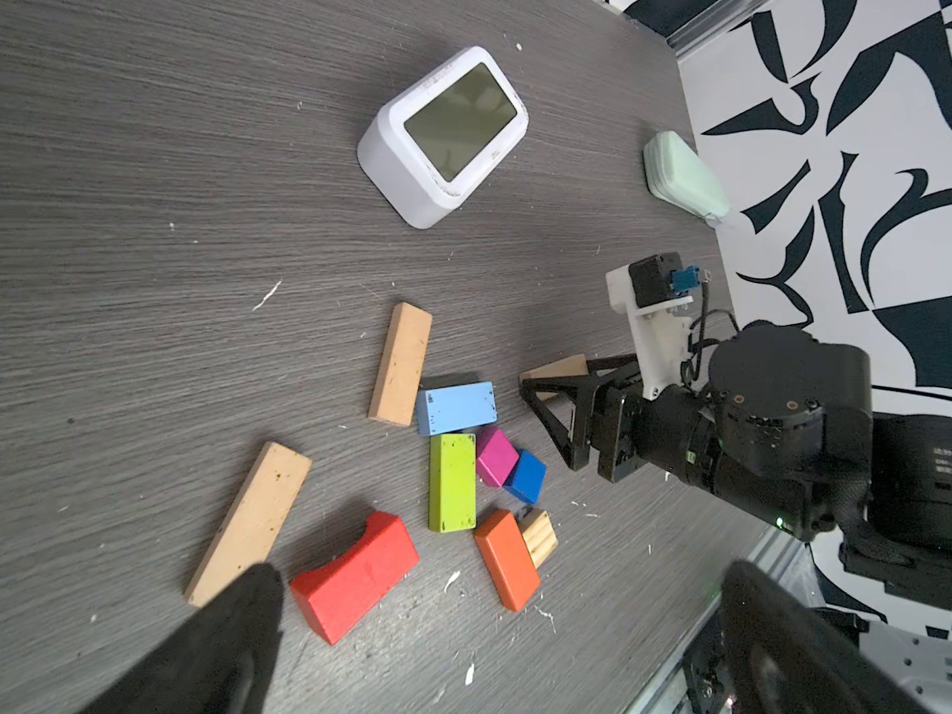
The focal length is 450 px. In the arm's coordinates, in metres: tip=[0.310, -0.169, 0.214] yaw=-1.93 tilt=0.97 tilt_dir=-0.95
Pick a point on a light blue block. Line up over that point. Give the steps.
Light blue block: at (455, 407)
Going straight down, the gripper lands at: (258, 524)
Offset right in the image ≈ 0.120 m
Offset up in the image ≈ 0.065 m
Image right, in the arm's axes = (cos(yaw), sin(yaw)) = (cos(-1.93), sin(-1.93)) = (-0.352, -0.936)
Image up, in the arm's axes = (-sin(yaw), cos(yaw)) = (0.936, -0.352)
Move = offset right × image right + offset up × image up = 0.120 × (-0.352, -0.936) + 0.065 × (0.936, -0.352) = (0.019, -0.135) m
Target = tip + move = (0.310, -0.169) + (0.019, -0.135) = (0.329, -0.304) m
Distance to move = √(0.019² + (-0.135)²) = 0.136 m
Lined up before the move (within 0.02 m)? 0.136 ≥ 0.02, so no
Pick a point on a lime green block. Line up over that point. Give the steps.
Lime green block: at (450, 446)
Going straight down, the gripper lands at: (258, 524)
Offset right in the image ≈ 0.117 m
Offset up in the image ≈ 0.039 m
Image right, in the arm's axes = (cos(yaw), sin(yaw)) = (cos(-1.93), sin(-1.93)) = (-0.352, -0.936)
Image up, in the arm's axes = (-sin(yaw), cos(yaw)) = (0.936, -0.352)
Move = offset right × image right + offset up × image up = 0.117 × (-0.352, -0.936) + 0.039 × (0.936, -0.352) = (-0.005, -0.123) m
Target = tip + move = (0.310, -0.169) + (-0.005, -0.123) = (0.305, -0.292) m
Distance to move = √((-0.005)² + (-0.123)²) = 0.123 m
Lined up before the move (within 0.02 m)? 0.123 ≥ 0.02, so no
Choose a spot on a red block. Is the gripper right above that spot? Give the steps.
Red block: at (338, 591)
Going straight down, the gripper lands at: (258, 524)
Offset right in the image ≈ 0.039 m
Offset up in the image ≈ -0.032 m
Image right, in the arm's axes = (cos(yaw), sin(yaw)) = (cos(-1.93), sin(-1.93)) = (-0.352, -0.936)
Image up, in the arm's axes = (-sin(yaw), cos(yaw)) = (0.936, -0.352)
Move = offset right × image right + offset up × image up = 0.039 × (-0.352, -0.936) + (-0.032) × (0.936, -0.352) = (-0.044, -0.025) m
Target = tip + move = (0.310, -0.169) + (-0.044, -0.025) = (0.266, -0.194) m
Distance to move = √((-0.044)² + (-0.025)²) = 0.051 m
Lined up (within 0.02 m)? 0.051 ≥ 0.02, so no
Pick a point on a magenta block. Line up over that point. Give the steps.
Magenta block: at (495, 455)
Going straight down, the gripper lands at: (258, 524)
Offset right in the image ≈ 0.158 m
Offset up in the image ≈ 0.035 m
Image right, in the arm's axes = (cos(yaw), sin(yaw)) = (cos(-1.93), sin(-1.93)) = (-0.352, -0.936)
Image up, in the arm's axes = (-sin(yaw), cos(yaw)) = (0.936, -0.352)
Move = offset right × image right + offset up × image up = 0.158 × (-0.352, -0.936) + 0.035 × (0.936, -0.352) = (-0.023, -0.160) m
Target = tip + move = (0.310, -0.169) + (-0.023, -0.160) = (0.287, -0.329) m
Distance to move = √((-0.023)² + (-0.160)²) = 0.162 m
Lined up before the move (within 0.02 m)? 0.162 ≥ 0.02, so no
